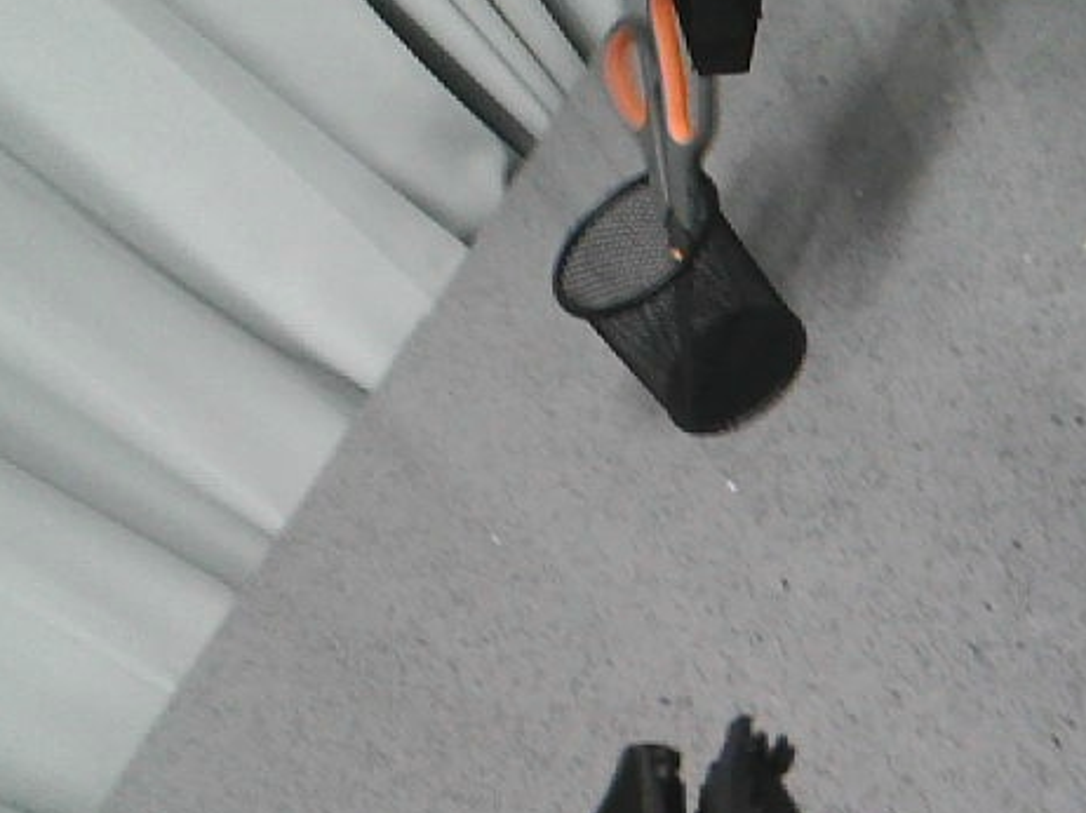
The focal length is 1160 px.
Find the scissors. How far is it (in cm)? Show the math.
Pixel: (664, 99)
Endpoints: (634, 133), (715, 101)
Apparent size = √((715 − 634)² + (133 − 101)²) = 87 px
Actual size ≈ 3.8 cm
Depth = focal length × actual size ÷ apparent size = 1160 × 3.8 ÷ 87 = 50.7 cm
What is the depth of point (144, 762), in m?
0.661
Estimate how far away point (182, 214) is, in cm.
67.0
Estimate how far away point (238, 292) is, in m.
0.710
